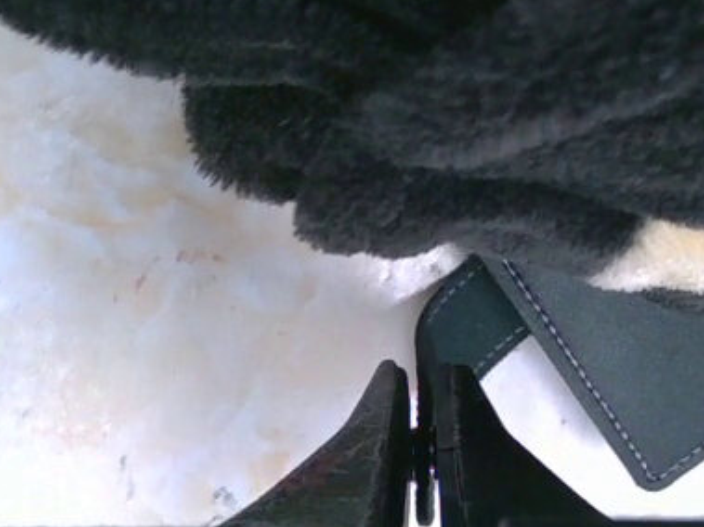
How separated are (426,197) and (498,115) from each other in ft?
0.088

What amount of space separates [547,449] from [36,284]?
11.1 centimetres

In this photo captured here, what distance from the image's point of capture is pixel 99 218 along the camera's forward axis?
0.494ft

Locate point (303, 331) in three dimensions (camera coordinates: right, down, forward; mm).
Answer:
(-9, 13, 162)

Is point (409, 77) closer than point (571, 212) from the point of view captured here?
Yes

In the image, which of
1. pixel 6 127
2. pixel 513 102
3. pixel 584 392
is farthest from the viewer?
pixel 584 392

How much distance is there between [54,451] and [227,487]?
3.3 centimetres

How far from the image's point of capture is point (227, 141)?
0.096 meters

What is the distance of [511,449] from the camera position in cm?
9.8

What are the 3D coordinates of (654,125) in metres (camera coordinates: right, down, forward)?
(0.025, -0.011, 0.063)

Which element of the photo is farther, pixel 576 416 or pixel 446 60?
pixel 576 416

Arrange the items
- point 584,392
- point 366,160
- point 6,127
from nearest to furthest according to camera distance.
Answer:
point 366,160 → point 6,127 → point 584,392

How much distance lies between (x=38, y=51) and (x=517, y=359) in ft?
0.359

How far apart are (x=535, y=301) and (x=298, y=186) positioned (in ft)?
0.272

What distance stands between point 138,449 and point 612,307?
100 mm

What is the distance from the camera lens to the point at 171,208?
0.153m

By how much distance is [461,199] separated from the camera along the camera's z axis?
94 millimetres

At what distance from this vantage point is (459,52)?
0.066 metres

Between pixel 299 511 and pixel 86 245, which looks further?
pixel 86 245

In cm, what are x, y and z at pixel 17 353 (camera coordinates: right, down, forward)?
(-5.9, 1.6, 15.3)

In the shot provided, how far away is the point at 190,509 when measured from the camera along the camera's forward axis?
0.541 feet

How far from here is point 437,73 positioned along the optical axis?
0.069 meters

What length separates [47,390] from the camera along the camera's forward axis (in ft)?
0.508
